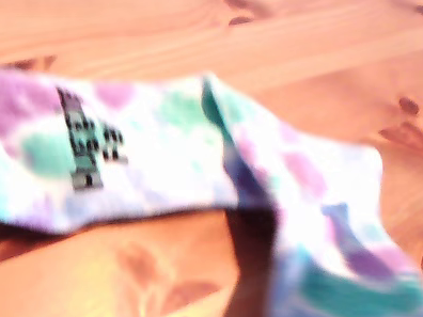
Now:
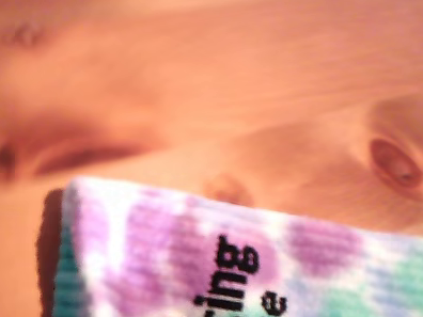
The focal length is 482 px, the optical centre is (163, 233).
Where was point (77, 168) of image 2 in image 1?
[5, 264]
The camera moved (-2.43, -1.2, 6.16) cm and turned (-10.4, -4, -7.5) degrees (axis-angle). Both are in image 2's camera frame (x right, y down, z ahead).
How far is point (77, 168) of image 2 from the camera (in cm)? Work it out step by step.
Same point in image 1: (5, 264)
Lens distortion: small
Corrected for the turn = (5, 264) rotated by (10.4, 4, 7.5) degrees = (43, 158)
Shift in x = 43 - 77 = -34 px
Pixels from centre = 43 - 163 = -120 px
Depth = (focal length * move right - pixels from centre * move ahead) / shift = (482 * (-2.43) - (-120) * 6.16) / (-34) = (-1171.26 - (-739.2)) / (-34) = -432.06 / (-34) = 12.7 cm
